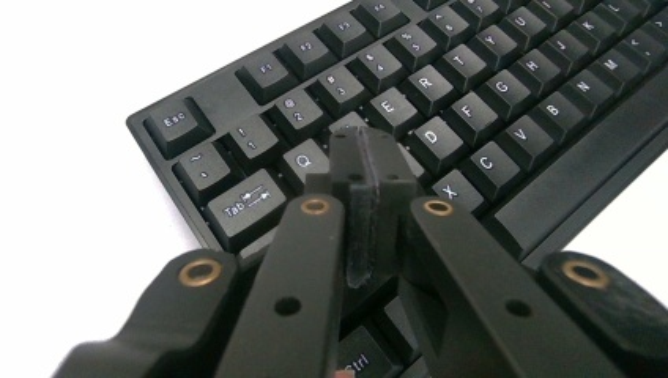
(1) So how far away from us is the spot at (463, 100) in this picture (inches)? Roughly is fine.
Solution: It's about 5 in away.
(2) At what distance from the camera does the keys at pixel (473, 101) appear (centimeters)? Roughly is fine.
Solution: Maybe 13 cm.
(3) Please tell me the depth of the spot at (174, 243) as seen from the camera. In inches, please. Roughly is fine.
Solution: Somewhere near 5 in.
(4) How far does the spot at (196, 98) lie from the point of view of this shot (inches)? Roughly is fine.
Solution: Somewhere near 5 in.
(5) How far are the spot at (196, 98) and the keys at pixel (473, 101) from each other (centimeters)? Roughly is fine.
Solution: I'd say 10 cm.
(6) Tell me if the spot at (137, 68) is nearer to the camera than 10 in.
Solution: yes
